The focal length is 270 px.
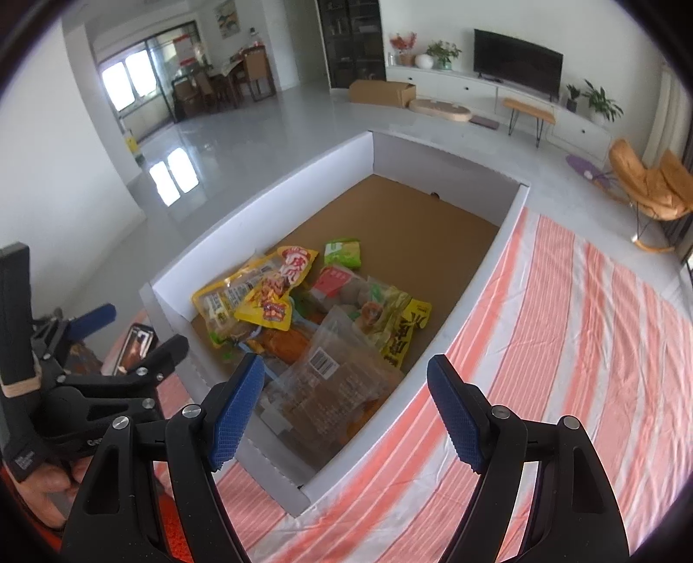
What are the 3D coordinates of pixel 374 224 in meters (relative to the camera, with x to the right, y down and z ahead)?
(0.046, -0.098, 0.411)

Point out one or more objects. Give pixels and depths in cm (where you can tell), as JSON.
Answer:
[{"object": "phone", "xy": [137, 347]}, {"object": "striped cloth", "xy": [563, 329], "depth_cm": 27.2}]

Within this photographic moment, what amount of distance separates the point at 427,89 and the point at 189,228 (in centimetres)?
249.6

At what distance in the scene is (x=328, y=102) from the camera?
98.49 inches

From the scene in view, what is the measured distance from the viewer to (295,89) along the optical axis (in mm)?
3061

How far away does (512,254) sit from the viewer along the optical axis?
354 millimetres

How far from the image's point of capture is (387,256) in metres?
0.371

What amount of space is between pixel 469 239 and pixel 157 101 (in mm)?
4957

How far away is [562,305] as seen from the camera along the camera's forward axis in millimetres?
292

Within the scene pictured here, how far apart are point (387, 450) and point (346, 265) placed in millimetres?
235

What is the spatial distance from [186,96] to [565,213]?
4.701 m

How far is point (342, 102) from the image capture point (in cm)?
242.9

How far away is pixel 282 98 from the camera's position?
289.7cm

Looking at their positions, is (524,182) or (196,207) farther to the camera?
(196,207)

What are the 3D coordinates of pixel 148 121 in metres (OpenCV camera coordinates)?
(-3.211, -2.703, 2.868)

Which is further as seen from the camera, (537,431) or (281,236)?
(281,236)

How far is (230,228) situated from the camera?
12.60 inches

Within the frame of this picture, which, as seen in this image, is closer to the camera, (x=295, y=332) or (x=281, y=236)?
(x=295, y=332)
